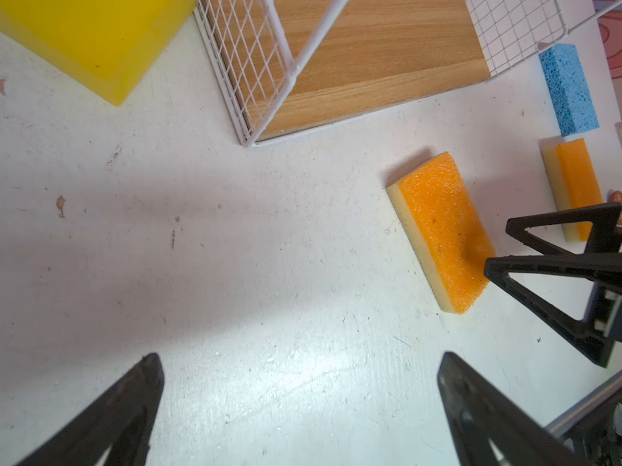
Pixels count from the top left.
In a selfie-style mirrored version of this photo, is the orange rectangular foam sponge seen at [429, 197] on the left side?
=> Yes.
For the orange rectangular foam sponge seen at [429, 197] and the yellow sponge seen at [98, 18] to be equally far from the camera by moving only the yellow sponge seen at [98, 18], should the yellow sponge seen at [98, 18] go away from the camera or toward the camera?
=> Away from the camera.
Would the yellow sponge seen at [98, 18] need a longer hook than the orange rectangular foam sponge seen at [429, 197] to pull it in to the camera?
=> No.
Pushing the orange rectangular foam sponge seen at [429, 197] rightward: does that bring it nearer the image centre?
=> No.
If this photo were printed on thin paper and viewed from the printed side, on which side would the yellow sponge seen at [98, 18] be: right or left?
=> Left.
